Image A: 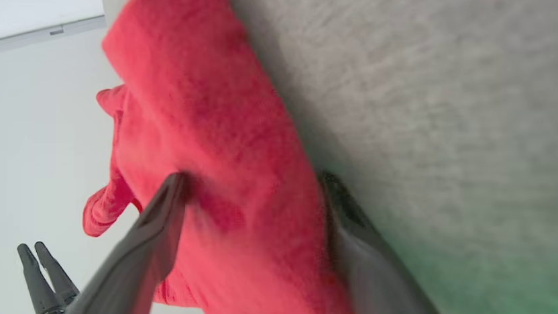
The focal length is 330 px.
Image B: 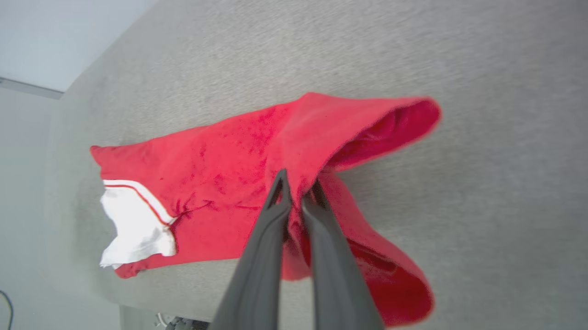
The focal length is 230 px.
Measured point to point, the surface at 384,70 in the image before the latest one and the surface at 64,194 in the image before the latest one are 891 mm apart.
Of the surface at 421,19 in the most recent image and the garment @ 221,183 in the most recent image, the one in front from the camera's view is the surface at 421,19 in the most recent image.
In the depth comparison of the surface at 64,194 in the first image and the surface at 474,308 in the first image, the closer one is the surface at 474,308 in the first image.
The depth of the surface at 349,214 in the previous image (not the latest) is 91 mm.
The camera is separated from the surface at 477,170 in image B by 154 mm.
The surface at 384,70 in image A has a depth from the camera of 68 mm.
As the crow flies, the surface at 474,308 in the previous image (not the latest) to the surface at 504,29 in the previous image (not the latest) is 61 mm.
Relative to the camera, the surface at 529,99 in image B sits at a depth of 143 mm.
